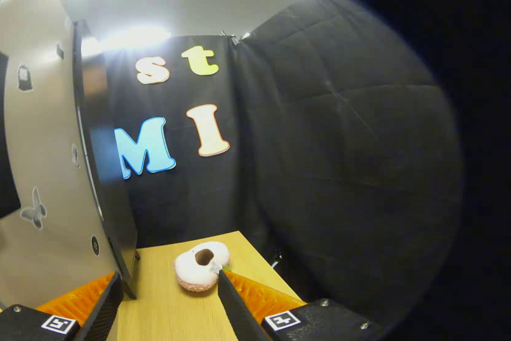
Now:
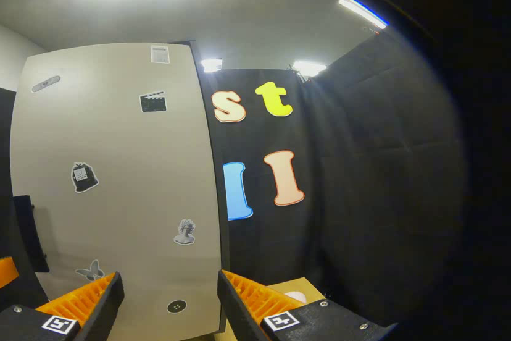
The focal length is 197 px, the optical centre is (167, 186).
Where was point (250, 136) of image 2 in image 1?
[172, 94]
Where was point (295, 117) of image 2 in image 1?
[221, 74]
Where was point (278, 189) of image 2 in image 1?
[201, 140]
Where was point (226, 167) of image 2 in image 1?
[146, 122]
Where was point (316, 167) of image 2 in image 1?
[243, 118]
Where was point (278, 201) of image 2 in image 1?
[202, 152]
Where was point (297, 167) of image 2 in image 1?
[220, 119]
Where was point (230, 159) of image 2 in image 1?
[151, 114]
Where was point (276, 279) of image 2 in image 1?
[208, 233]
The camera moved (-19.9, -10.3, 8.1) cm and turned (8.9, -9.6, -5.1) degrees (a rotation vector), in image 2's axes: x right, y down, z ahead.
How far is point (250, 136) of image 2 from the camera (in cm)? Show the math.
Match in image 1: (172, 94)
Lens distortion: too large to triangulate
Estimated depth ≈ 94.7 cm
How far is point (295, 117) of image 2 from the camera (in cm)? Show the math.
Match in image 1: (221, 74)
Lens distortion: too large to triangulate
Estimated depth ≈ 89.3 cm
